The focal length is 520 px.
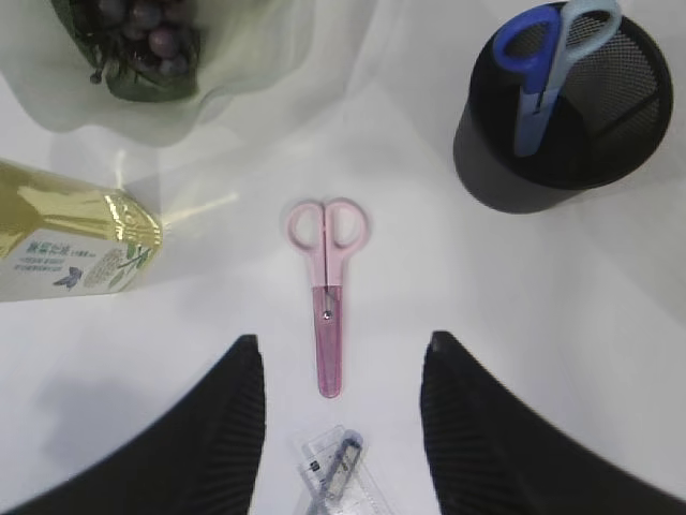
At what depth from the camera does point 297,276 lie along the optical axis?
1.108ft

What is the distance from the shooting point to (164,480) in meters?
0.066

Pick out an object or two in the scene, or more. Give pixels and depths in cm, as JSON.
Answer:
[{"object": "pink scissors", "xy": [326, 311], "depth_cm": 33.1}]

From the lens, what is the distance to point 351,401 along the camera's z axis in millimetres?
327

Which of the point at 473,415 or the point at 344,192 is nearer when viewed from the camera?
the point at 473,415

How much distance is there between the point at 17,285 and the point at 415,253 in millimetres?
213

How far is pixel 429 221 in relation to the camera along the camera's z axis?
12.94 inches

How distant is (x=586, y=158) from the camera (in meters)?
0.306

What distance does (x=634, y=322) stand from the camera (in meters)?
0.307

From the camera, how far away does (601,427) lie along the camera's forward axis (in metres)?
0.306

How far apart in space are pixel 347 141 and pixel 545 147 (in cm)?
12.1

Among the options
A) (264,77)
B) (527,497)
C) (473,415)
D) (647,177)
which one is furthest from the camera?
(264,77)

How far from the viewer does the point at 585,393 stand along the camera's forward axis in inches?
12.12

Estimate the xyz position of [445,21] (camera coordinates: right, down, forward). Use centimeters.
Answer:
(6.4, -13.8, 33.9)

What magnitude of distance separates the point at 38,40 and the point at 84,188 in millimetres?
121

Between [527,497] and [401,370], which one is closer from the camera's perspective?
[527,497]

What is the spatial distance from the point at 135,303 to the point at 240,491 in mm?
285

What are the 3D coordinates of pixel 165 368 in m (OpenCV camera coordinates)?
(-0.118, 0.086, 0.346)
